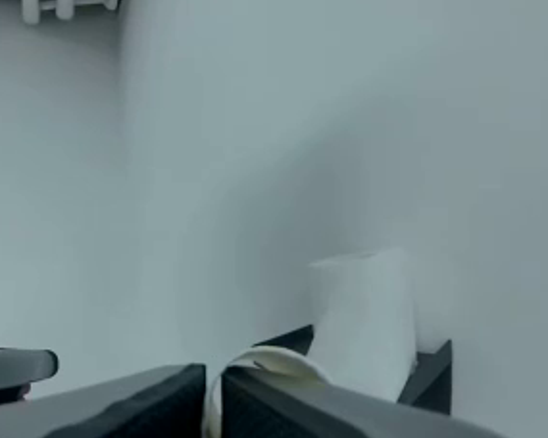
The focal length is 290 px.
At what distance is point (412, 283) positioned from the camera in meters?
0.271

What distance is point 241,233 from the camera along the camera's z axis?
1.627ft

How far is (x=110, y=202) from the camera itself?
1.139 m

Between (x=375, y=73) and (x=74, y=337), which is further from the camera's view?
(x=74, y=337)

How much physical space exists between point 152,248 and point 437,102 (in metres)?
0.857

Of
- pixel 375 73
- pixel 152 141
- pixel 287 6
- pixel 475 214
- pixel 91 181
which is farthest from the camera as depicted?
pixel 91 181

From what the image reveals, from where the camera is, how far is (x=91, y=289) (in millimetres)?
1015

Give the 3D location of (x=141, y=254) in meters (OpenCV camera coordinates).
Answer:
(-0.491, 0.135, 0.999)

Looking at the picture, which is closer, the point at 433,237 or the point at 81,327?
the point at 433,237

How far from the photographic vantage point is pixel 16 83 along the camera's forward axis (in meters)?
0.965

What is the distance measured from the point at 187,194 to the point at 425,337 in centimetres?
56.1

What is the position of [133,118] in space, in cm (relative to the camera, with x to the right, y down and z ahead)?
(-55.1, -41.8, 104.2)

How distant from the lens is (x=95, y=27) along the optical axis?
49.88 inches

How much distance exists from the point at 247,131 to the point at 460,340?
0.404 m

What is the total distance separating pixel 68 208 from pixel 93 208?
10.9cm

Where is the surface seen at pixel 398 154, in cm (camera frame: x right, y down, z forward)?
(12.4, -6.2, 28.3)

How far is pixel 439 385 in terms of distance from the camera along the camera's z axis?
0.213m

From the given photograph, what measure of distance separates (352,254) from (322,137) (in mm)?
144

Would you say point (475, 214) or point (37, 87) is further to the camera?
point (37, 87)

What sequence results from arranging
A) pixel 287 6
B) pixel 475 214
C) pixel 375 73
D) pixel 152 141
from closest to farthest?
pixel 475 214 → pixel 375 73 → pixel 287 6 → pixel 152 141

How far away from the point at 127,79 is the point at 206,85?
32.53 inches

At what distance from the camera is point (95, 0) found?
111.2cm

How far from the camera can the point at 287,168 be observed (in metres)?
0.404
